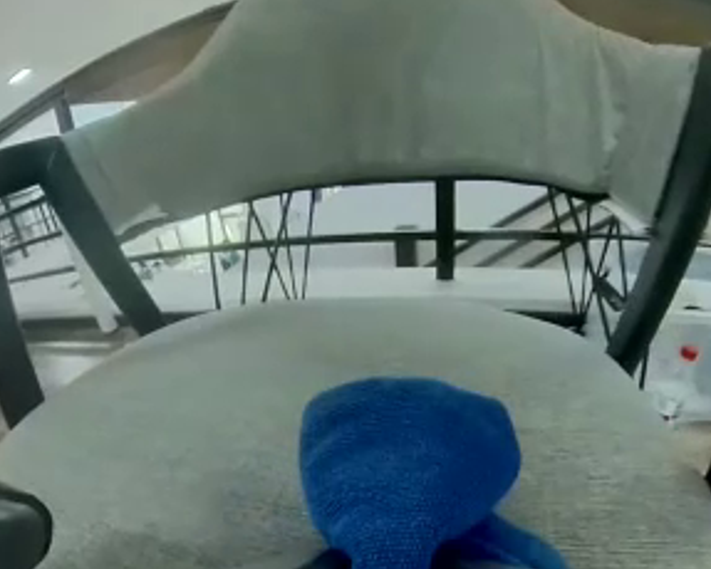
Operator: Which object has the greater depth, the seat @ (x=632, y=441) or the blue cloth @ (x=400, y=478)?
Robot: seat
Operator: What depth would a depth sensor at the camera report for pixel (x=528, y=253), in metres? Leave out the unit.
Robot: 2.396
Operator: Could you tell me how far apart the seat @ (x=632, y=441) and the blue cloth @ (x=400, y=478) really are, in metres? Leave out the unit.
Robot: 0.120
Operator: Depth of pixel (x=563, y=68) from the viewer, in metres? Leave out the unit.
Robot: 0.262
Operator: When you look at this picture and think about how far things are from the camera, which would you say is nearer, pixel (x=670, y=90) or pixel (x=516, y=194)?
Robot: pixel (x=670, y=90)
